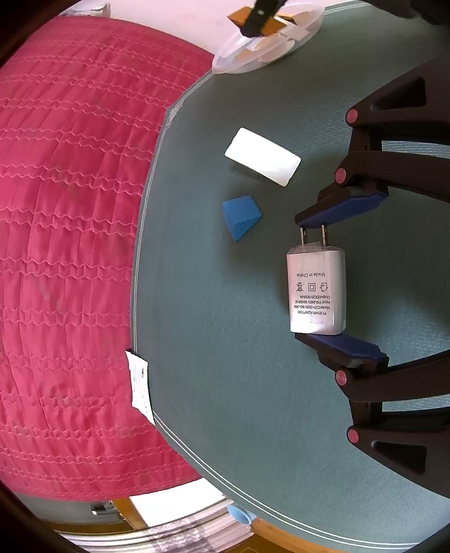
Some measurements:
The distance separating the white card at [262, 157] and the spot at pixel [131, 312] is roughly 40 cm.
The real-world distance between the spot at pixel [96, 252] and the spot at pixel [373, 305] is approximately 47 cm.
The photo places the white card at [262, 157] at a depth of 16 cm.
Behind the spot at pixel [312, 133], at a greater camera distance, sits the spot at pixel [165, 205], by 18 cm.
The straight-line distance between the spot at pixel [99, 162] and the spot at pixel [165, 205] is 25 cm.
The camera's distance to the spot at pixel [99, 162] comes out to 36 cm.
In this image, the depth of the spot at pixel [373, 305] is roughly 11 cm.
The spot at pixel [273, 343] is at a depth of 16 cm.
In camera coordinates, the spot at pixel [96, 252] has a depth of 37 cm.
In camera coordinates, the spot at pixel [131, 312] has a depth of 41 cm.
